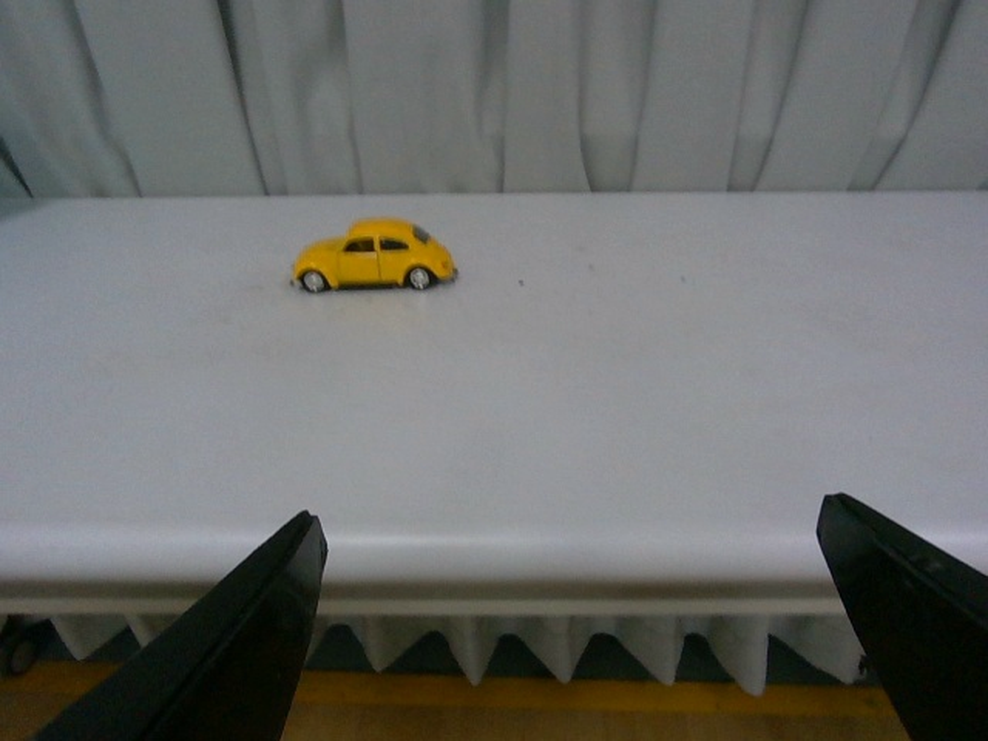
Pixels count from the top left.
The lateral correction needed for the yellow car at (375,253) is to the left.
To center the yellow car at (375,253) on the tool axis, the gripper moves 10.0 centimeters left and 8.4 centimeters down.
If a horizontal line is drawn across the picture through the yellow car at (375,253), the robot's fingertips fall below it.
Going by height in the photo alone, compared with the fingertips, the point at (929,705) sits lower.
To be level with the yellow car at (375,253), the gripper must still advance 38.0 centimeters.
